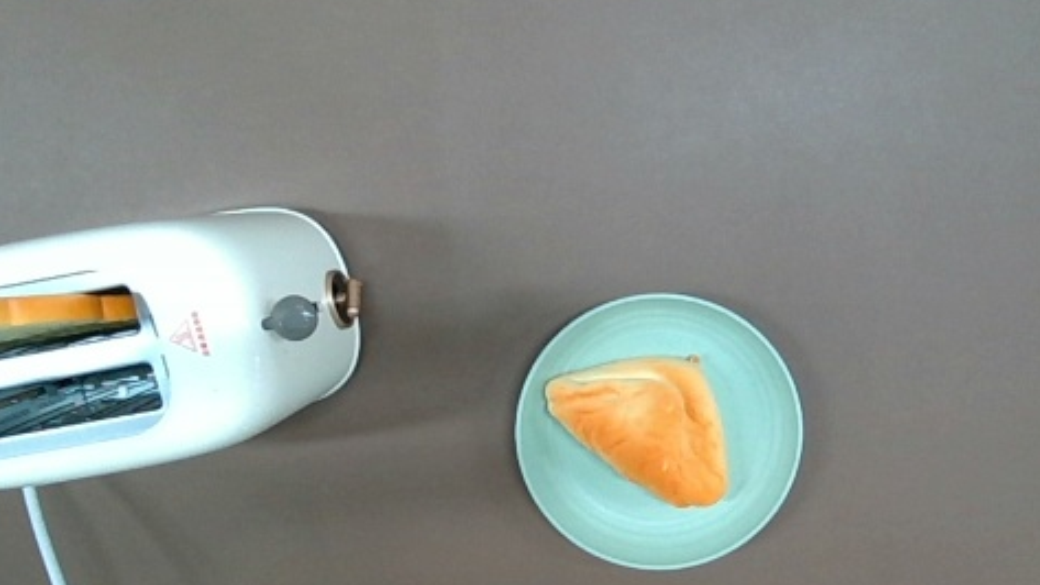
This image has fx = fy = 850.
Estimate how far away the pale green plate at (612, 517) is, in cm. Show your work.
Physical size ≈ 19.9 cm
Edges: (517, 432), (801, 432)
Apparent size = 801 - 517 = 284 px
Distance = focal length * physical size / apparent size = 850 * 19.9 / 284 = 59.6 cm
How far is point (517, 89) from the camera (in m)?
0.570
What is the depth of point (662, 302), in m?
0.586
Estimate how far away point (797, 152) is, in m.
0.576
